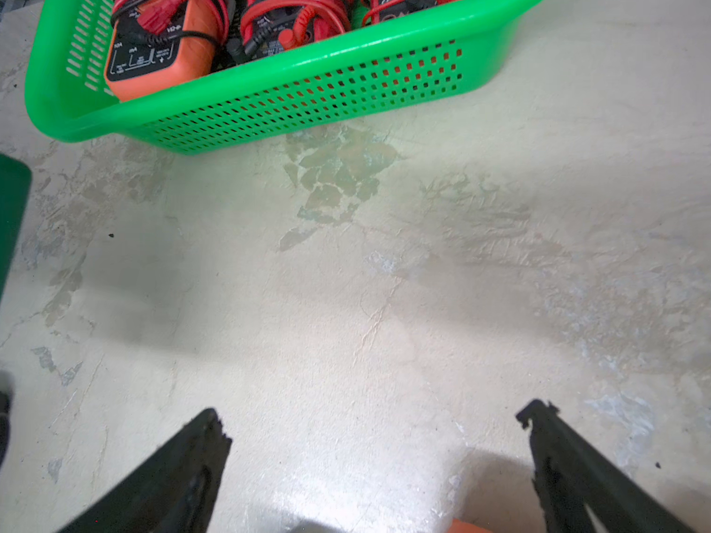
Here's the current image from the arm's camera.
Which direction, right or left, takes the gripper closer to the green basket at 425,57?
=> right
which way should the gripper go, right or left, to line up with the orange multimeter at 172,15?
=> left
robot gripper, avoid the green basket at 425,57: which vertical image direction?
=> down
